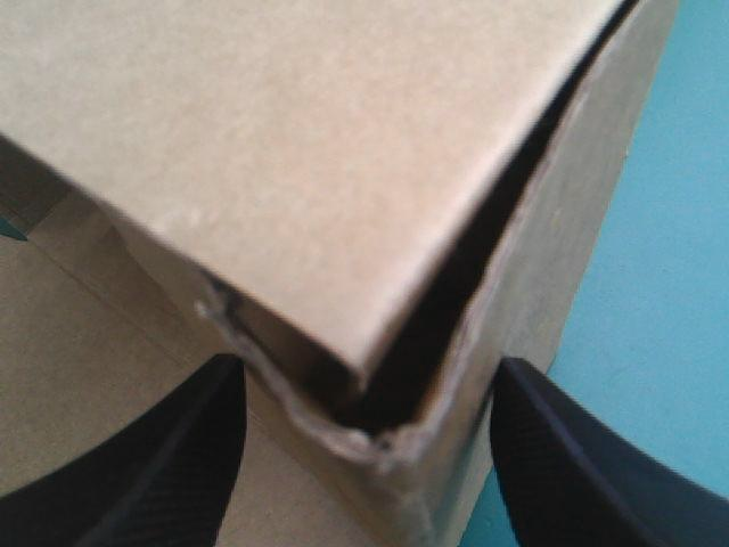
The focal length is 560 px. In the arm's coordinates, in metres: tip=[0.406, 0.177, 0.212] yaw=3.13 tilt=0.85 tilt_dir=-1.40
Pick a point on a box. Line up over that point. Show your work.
Box: pixel (366, 185)
Spot straight below the gripper: (369, 395)
Error right in the picture ≈ 0.011 m
Error up in the picture ≈ 0.014 m
Picture right, in the arm's axes = (cos(yaw), sin(yaw)) = (cos(3.13), sin(3.13)) = (-1.000, 0.012)
Picture up, in the arm's axes = (-sin(yaw), cos(yaw)) = (-0.012, -1.000)
Move = error right · picture right + error up · picture up = 0.011 · (-1.000, 0.012) + 0.014 · (-0.012, -1.000) = (-0.011, -0.014) m
Target = tip + move = (0.406, 0.177) + (-0.011, -0.014) = (0.395, 0.163) m
Length of the move = √((-0.011)² + (-0.014)²) = 0.018 m
Lined up before moving (within 0.02 m)? 0.018 < 0.02, so yes
